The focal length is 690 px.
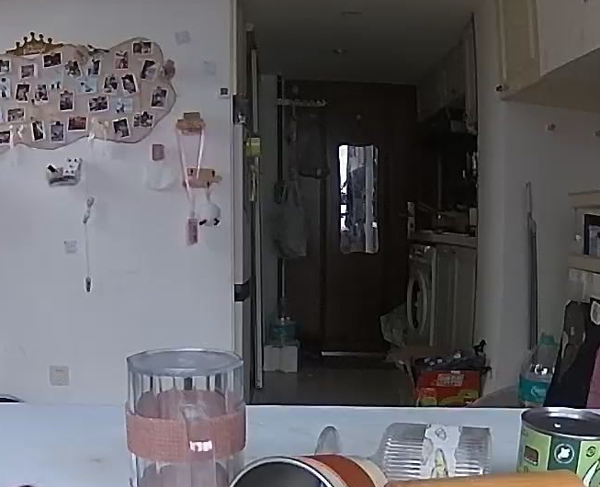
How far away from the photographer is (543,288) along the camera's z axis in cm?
250.1

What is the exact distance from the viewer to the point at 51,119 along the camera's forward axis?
2.619 m

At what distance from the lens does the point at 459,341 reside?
10.824 ft

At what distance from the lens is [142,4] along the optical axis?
8.592 ft

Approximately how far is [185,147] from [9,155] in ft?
2.361

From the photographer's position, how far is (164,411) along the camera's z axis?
1.258 ft

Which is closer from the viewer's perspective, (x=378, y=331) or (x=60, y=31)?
(x=60, y=31)

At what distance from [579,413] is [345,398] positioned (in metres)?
3.085

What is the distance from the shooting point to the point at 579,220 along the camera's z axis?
2177 mm

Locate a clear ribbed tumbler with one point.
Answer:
[187, 458]

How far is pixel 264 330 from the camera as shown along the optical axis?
4.136 m

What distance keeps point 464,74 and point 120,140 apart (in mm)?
1691

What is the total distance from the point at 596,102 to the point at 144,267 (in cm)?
182.2

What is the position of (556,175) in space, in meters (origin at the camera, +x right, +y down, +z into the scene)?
(0.991, -0.307, 2.558)

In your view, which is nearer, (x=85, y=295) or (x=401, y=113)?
(x=85, y=295)

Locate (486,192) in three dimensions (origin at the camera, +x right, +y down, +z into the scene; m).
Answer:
(0.769, -0.236, 2.794)

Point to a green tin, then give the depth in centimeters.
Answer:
(567, 455), 41.8 centimeters

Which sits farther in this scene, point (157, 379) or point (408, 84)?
point (408, 84)

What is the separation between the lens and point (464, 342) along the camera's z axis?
10.657ft
